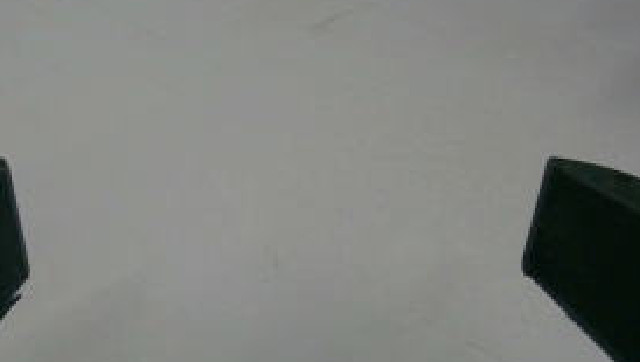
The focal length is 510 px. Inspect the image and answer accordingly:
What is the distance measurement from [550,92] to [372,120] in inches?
3.72

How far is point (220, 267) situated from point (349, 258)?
43 mm

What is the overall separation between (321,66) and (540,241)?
0.643 feet

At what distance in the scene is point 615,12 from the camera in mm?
350

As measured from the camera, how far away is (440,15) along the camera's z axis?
1.079 feet

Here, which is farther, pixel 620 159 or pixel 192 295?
pixel 620 159

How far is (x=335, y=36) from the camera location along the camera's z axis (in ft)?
0.978

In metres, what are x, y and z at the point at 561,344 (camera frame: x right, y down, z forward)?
(0.070, 0.048, 0.156)

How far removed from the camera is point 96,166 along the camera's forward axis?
7.66 inches

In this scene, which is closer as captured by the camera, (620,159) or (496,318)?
(496,318)

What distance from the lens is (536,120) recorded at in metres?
0.246

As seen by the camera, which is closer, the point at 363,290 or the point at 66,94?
the point at 363,290

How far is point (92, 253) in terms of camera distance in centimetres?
16.1

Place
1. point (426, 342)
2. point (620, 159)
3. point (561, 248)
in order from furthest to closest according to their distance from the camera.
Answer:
1. point (620, 159)
2. point (426, 342)
3. point (561, 248)

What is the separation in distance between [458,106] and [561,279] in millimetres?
175

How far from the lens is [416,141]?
0.226 meters

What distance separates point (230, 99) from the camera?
9.45 inches

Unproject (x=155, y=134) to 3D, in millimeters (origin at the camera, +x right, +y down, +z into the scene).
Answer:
(-72, -20, 214)

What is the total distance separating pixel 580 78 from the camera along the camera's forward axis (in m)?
0.280

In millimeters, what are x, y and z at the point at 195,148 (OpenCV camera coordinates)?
(-53, -14, 209)

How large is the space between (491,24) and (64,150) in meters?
0.254

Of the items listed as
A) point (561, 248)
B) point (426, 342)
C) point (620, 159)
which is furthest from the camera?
point (620, 159)

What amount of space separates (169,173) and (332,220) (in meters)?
0.067
